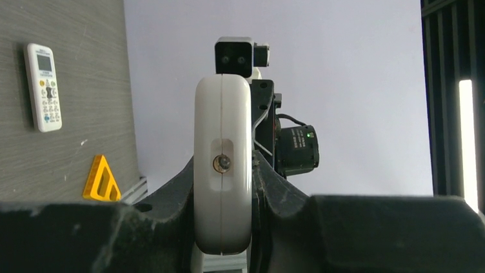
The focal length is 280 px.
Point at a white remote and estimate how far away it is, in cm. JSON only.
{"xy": [39, 53], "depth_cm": 41.3}
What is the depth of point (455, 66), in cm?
242.0
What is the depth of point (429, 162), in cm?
89.7
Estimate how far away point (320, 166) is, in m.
0.891
